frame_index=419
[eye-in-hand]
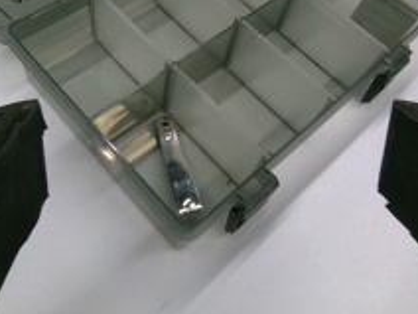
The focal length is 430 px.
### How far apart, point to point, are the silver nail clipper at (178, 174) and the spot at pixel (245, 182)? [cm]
Close to 4.5 cm.

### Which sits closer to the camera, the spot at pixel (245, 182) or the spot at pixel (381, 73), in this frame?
Pretty sure it's the spot at pixel (245, 182).

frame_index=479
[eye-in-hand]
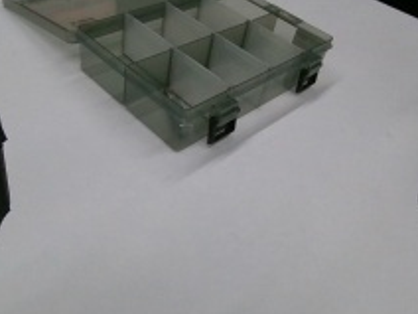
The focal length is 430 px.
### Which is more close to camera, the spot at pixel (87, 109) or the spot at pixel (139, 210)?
The nearer one is the spot at pixel (139, 210).

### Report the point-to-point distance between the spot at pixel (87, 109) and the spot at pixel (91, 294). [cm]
Best guess: 15.2 cm.

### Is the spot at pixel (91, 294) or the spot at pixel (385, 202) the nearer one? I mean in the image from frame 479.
Going with the spot at pixel (91, 294).

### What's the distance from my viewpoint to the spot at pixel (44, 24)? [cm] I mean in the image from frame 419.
Depth: 20.8 cm.

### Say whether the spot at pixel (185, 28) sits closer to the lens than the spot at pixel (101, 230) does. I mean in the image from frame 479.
no

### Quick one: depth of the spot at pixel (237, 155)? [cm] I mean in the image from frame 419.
I'd estimate 20.4 cm.

